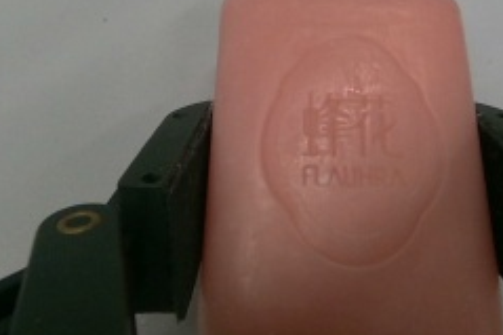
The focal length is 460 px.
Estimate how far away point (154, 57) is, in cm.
11.9
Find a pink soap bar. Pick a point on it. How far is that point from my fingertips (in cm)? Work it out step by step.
Where the fingertips would meet: at (327, 140), depth ≈ 11.4 cm
Pink soap bar: at (348, 264), depth ≈ 7.4 cm
Ahead = object depth - fingertip depth = 7.4 - 11.4 = -4.0 cm
Right of the fingertips ≈ 0.0 cm
Down from the fingertips ≈ 1.8 cm
Straight-line distance = √(ahead² + right² + down²) = √((-4.0)² + 0.0² + 1.8²) = 4.4 cm
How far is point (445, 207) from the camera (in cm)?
7.8
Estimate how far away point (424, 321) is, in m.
0.072
